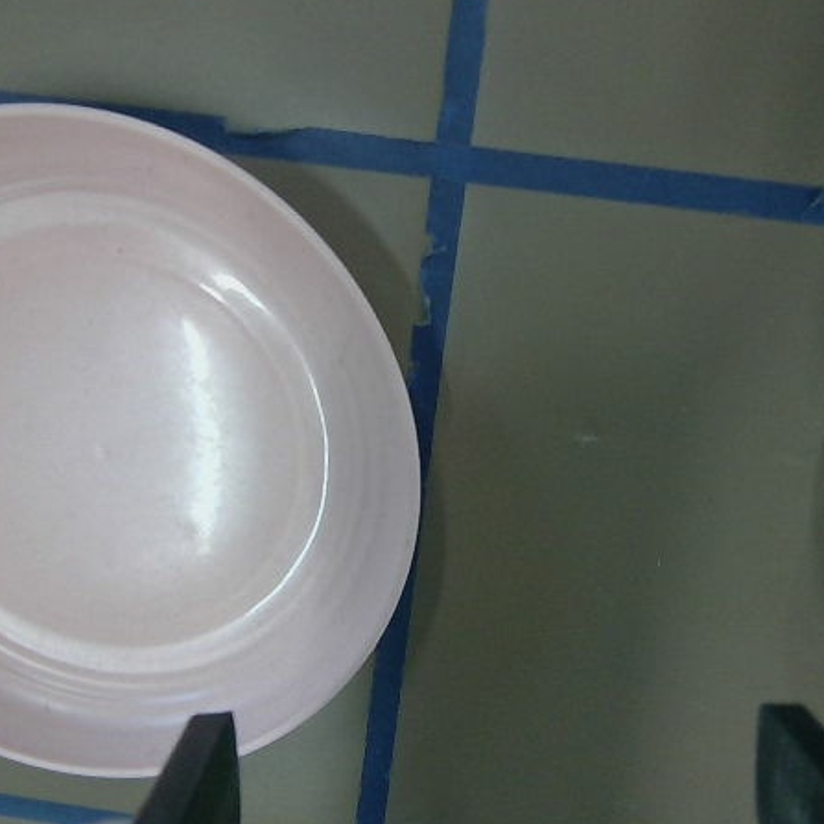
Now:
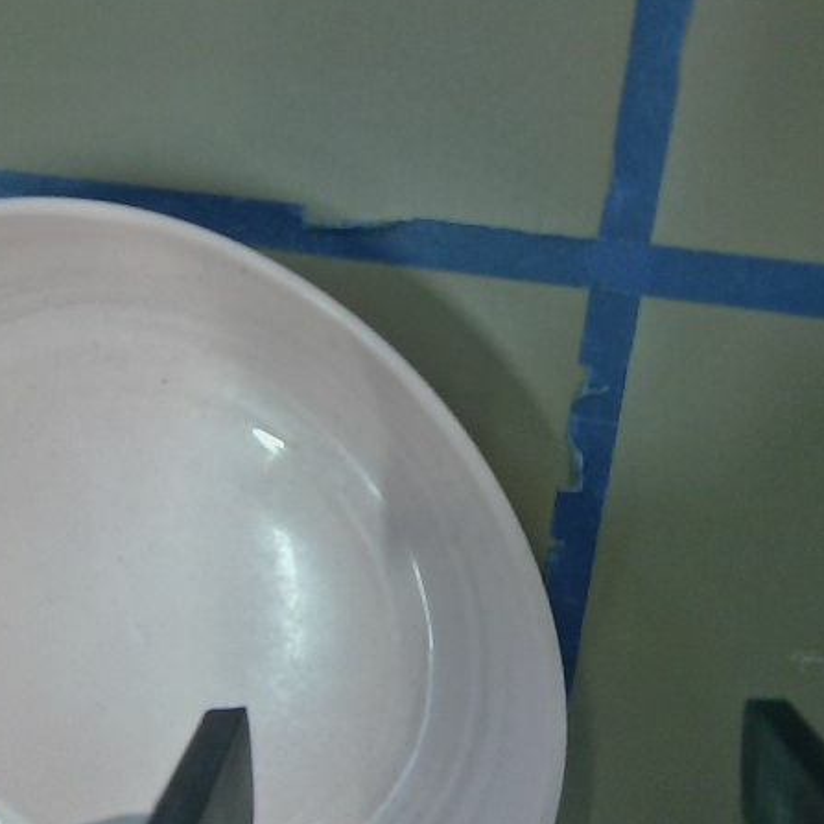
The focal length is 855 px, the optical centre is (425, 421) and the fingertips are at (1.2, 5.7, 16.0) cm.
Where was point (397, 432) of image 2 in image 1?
[300, 282]
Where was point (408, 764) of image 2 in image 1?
[311, 536]
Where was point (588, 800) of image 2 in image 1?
[442, 552]
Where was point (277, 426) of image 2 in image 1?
[208, 283]
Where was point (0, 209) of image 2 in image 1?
[1, 113]
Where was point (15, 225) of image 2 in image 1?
[8, 127]
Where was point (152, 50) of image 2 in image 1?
out of view
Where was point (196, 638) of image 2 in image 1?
[148, 452]
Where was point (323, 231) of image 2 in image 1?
[240, 136]
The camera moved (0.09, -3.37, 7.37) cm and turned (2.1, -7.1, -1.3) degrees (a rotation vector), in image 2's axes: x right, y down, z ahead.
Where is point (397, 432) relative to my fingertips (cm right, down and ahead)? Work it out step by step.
In image 1: (300, 282)
Lens distortion: small
Without the rotation = (300, 282) rotated by (-2.1, 7.1, 1.3) degrees = (410, 314)
Shift in y = 314 - 432 = -118 px
Pixels from centre = 314 - 421 = -107 px
Depth = (focal length × move down - pixels from centre × move ahead) / shift = (855 × (-3.37) - (-107) × 7.37) / (-118) = (-2881.35 - (-788.59)) / (-118) = -2092.76 / (-118) = 17.7 cm
Right of the camera = (x - centre x) × depth / focal length = (397 - 425) × 17.7 / 855 = -0.6 cm
Down from the camera = (y - centre y) × depth / focal length = (432 - 421) × 17.7 / 855 = 0.2 cm
From the fingertips = (right, down, depth) - fingertips = (-0.6, 0.2, 17.7) - (1.2, 5.7, 16.0) = (-1.8, -5.5, 1.7) cm
Between the fingers? no
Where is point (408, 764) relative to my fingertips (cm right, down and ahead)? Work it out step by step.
In image 1: (311, 536)
Lens distortion: small
Without the rotation = (311, 536) rotated by (-2.1, 7.1, 1.3) degrees = (414, 566)
Shift in y = 566 - 764 = -198 px
Pixels from centre = 566 - 421 = 145 px
Depth = (focal length × move down - pixels from centre × move ahead) / shift = (855 × (-3.37) - 145 × 7.37) / (-198) = (-2881.35 - 1068.65) / (-198) = -3950 / (-198) = 19.9 cm
Right of the camera = (x - centre x) × depth / focal length = (408 - 425) × 19.9 / 855 = -0.4 cm
Down from the camera = (y - centre y) × depth / focal length = (764 - 421) × 19.9 / 855 = 8.0 cm
From the fingertips = (right, down, depth) - fingertips = (-0.4, 8.0, 19.9) - (1.2, 5.7, 16.0) = (-1.6, 2.3, 3.9) cm
Between the fingers? no
